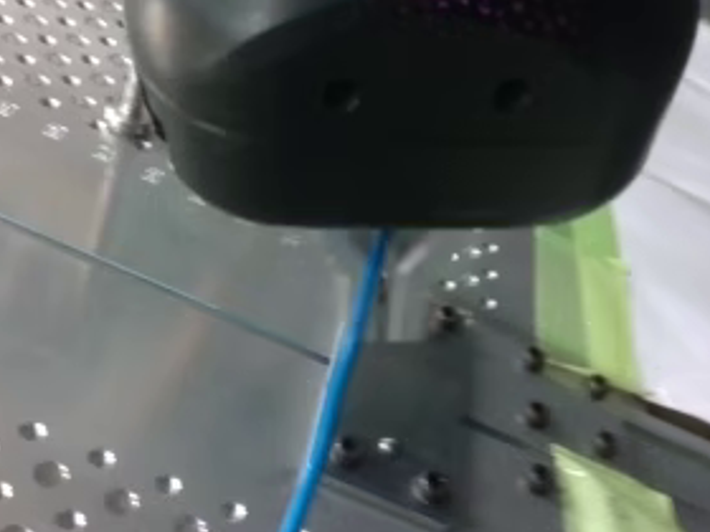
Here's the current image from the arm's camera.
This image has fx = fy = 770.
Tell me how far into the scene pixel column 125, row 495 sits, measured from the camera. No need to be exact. 21 centimetres
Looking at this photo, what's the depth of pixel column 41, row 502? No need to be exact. 20 centimetres
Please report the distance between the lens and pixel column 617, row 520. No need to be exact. 27 centimetres
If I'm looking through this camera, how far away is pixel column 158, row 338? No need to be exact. 25 centimetres
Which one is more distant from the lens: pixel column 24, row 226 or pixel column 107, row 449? Pixel column 24, row 226
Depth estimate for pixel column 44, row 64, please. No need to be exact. 32 centimetres
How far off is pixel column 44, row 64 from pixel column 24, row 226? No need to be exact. 10 centimetres
